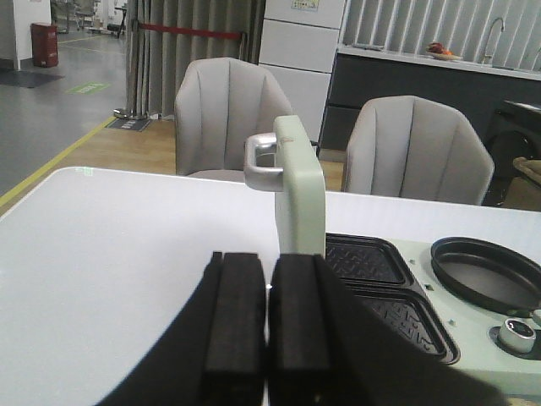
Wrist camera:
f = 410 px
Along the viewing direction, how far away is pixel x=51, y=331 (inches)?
About 18.3 in
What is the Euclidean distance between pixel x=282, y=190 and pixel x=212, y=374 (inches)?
About 12.0 in
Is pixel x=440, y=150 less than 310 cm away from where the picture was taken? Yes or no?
Yes
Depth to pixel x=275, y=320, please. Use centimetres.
About 9.2 cm
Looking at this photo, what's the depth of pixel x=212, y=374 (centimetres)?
About 7.3 cm
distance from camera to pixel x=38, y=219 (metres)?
About 0.677 m
